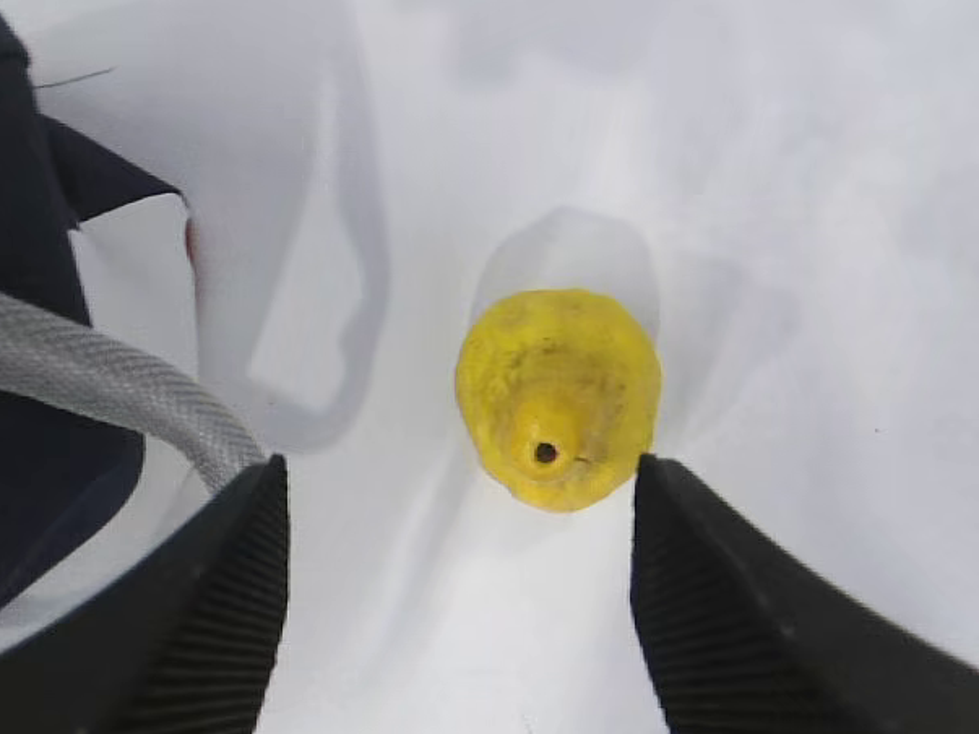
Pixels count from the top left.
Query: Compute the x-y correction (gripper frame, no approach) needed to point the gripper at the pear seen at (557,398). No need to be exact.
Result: right: 3 cm, down: 3 cm
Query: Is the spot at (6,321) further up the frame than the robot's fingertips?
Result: yes
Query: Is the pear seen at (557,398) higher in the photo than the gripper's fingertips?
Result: yes
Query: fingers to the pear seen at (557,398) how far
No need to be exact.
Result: 10 cm
